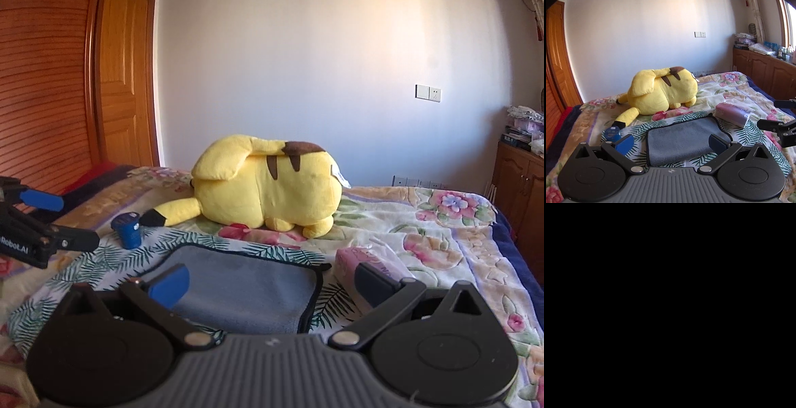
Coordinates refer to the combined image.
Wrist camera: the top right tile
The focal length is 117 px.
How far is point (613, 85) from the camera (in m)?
1.464
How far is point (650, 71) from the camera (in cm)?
54.9
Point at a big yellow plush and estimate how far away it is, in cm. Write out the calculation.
Pixel: (663, 93)
Edges: (644, 69), (658, 112)
Span in the image = √((658 − 644)² + (112 − 69)²) = 45 px
Actual span ≈ 22.6 cm
Depth = focal length × actual span / span in the image = 117 × 22.6 / 45 = 58.8 cm
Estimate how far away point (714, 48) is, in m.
1.466
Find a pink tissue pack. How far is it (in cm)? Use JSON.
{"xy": [733, 114], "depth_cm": 42.6}
